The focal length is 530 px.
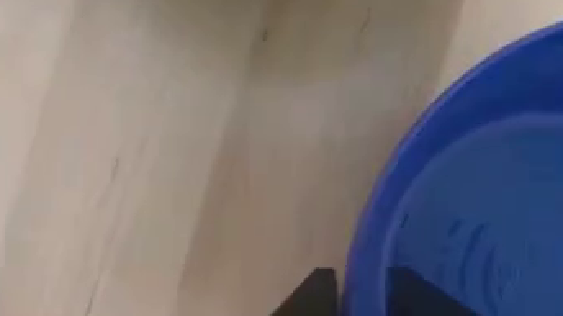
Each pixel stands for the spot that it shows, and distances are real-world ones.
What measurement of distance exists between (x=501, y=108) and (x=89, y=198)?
0.355 ft

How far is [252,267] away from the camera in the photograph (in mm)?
150

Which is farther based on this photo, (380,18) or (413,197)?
(380,18)

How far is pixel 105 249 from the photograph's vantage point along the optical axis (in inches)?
5.89

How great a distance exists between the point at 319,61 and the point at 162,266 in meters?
0.07

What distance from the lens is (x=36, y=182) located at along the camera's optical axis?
14.9 cm

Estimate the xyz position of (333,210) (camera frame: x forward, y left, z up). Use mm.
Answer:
(149, -15, -15)

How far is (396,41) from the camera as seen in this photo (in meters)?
0.15

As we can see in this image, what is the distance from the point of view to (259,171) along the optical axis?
148mm

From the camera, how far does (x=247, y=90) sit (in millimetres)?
148

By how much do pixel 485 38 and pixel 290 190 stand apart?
0.07 metres

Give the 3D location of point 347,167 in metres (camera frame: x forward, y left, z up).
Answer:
(0.149, -0.019, -0.003)

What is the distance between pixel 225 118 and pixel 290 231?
3.6 centimetres

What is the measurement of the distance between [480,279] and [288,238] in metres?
0.05

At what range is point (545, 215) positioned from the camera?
5.00 inches

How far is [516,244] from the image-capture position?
5.06 inches

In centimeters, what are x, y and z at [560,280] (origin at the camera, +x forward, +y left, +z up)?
(12.9, -7.1, -3.1)

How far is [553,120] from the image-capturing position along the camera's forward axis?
123mm

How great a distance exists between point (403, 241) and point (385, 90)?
0.146 feet

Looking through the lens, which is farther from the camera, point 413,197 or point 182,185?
point 182,185
